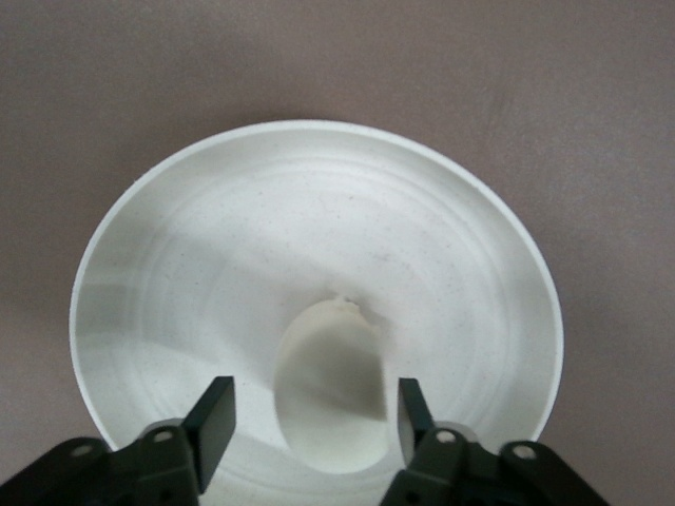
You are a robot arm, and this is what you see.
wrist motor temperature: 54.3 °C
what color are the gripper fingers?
the gripper fingers are black.
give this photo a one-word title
grasp
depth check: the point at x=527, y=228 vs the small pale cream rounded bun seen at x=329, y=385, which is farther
the point at x=527, y=228
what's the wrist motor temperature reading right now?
54.3 °c
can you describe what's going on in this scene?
a pale, rounded oval object sits in a round white dish on a plain brownish surface. two dark gripper fingers reach in from the bottom of the view, one on either side of the object.
